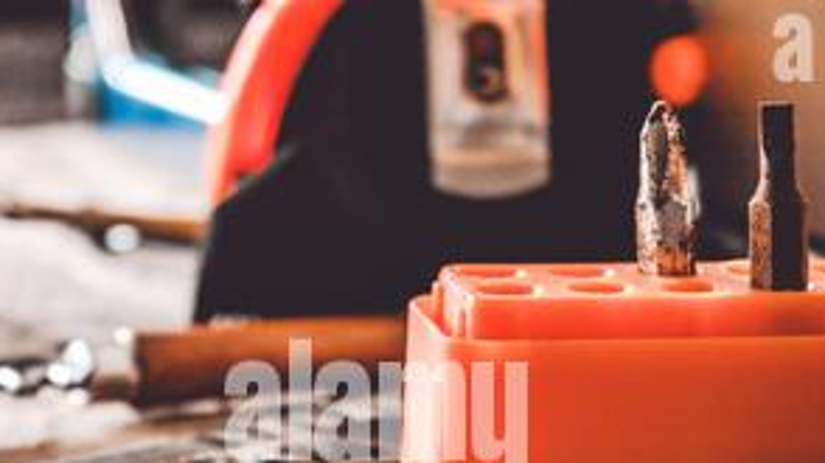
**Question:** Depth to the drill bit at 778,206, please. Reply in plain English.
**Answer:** 33.1 cm, roughly.

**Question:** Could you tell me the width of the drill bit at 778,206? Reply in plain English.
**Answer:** About 0.6 cm, judging by the image.

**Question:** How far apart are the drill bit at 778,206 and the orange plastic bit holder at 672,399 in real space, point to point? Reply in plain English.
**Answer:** Roughly 2.4 cm in a straight line.

